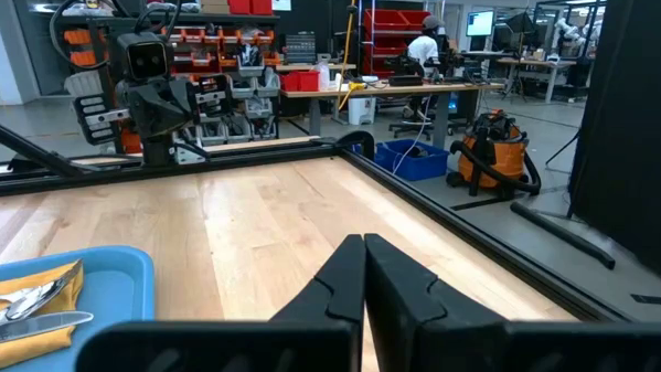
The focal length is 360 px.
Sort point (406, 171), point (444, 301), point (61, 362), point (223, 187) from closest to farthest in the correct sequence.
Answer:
1. point (444, 301)
2. point (61, 362)
3. point (223, 187)
4. point (406, 171)

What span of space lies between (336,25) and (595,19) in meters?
3.893

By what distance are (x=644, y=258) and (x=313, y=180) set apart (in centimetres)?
193.5

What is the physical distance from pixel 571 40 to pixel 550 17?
0.492 meters

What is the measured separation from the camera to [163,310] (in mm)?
331

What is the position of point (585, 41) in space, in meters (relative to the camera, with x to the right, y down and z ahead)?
(3.871, -2.196, 5.415)

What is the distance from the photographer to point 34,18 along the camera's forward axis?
451.1 centimetres

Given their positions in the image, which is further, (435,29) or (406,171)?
(435,29)

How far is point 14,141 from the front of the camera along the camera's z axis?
55.8 centimetres

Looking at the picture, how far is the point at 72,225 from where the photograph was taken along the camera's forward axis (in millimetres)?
481

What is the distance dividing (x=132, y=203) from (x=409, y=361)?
0.583 metres

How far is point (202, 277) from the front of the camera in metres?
0.379

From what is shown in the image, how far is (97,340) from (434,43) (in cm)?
391.3

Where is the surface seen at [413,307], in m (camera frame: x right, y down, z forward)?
(0.015, 0.021, 0.063)

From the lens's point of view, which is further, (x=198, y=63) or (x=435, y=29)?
(x=435, y=29)

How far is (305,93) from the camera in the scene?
2.273 m

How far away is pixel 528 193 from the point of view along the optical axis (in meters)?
2.678

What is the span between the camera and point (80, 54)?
213.5 cm

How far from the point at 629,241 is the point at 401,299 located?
2335mm

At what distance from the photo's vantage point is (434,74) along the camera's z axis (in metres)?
3.047

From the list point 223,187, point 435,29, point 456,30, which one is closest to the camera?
point 223,187

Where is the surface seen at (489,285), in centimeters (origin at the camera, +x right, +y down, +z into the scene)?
(16.4, 10.3, 37.0)

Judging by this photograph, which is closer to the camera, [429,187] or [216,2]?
[216,2]
